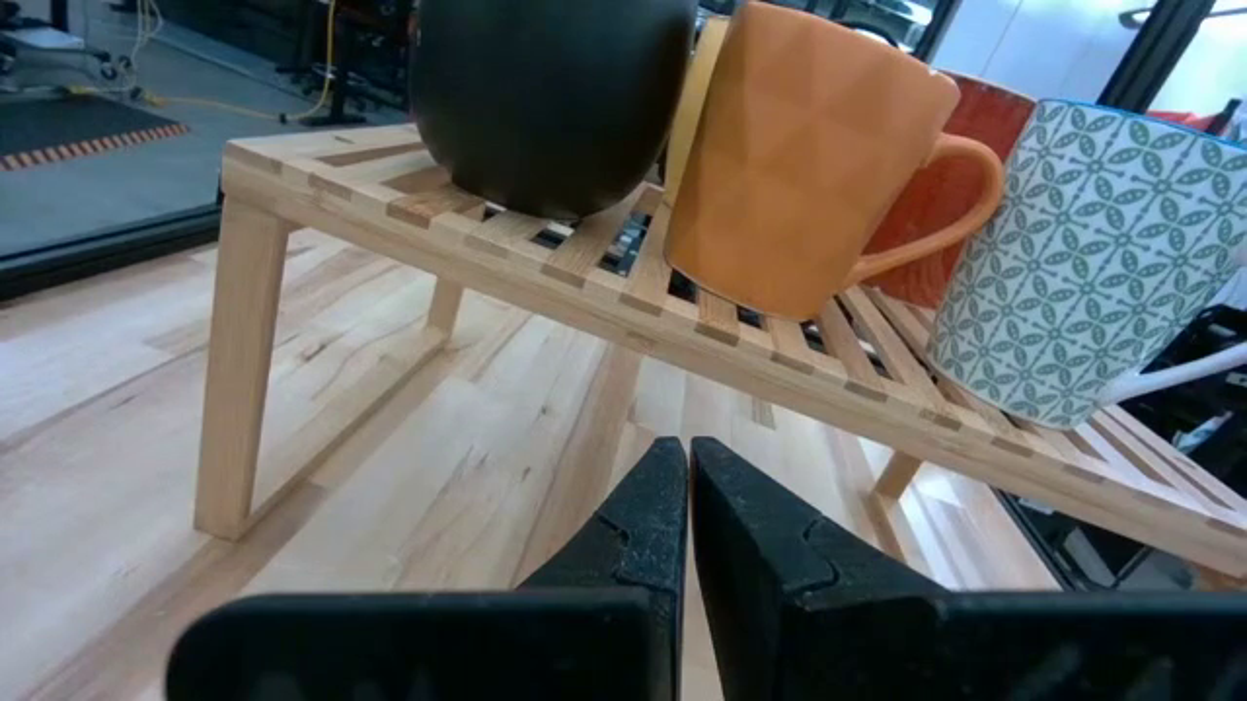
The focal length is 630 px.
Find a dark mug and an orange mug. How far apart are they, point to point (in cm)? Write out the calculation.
Dark mug: pixel (548, 76), depth: about 21.5 cm
Orange mug: pixel (825, 115), depth: about 20.9 cm
Offset across the image: about 9.4 cm
Depth offset = 21.5 - 20.9 = 0.6 cm
Total distance = sqrt(offset across the image^2 + depth offset^2) = sqrt(9.4^2 + 0.6^2) = 9.4 cm
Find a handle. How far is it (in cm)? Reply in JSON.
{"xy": [881, 261], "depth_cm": 25.3}
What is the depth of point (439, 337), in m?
0.495
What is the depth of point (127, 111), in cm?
387.5
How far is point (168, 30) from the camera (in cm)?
542.1
